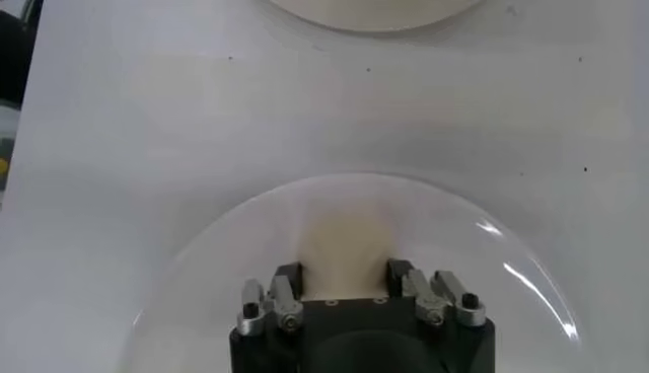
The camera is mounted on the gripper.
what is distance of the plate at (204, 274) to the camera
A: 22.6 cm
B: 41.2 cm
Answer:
A
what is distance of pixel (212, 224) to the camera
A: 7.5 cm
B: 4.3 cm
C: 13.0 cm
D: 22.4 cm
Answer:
D
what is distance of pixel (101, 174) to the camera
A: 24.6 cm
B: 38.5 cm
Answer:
A
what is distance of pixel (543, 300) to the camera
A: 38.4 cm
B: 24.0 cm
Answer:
B
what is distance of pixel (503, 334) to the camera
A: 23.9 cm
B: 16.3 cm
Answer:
A
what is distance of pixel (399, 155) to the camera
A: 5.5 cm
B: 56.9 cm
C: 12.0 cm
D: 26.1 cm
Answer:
D
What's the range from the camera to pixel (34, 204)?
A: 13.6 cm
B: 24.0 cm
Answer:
B
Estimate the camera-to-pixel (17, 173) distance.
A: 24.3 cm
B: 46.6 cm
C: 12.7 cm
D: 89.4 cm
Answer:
A
